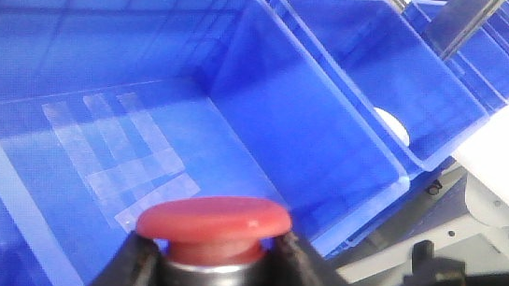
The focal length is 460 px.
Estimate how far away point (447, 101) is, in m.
0.821
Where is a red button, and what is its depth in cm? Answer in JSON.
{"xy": [210, 230], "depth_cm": 10.6}
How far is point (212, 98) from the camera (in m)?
0.690
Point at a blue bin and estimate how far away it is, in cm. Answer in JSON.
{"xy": [84, 100], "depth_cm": 55.1}
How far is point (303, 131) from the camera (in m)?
0.605
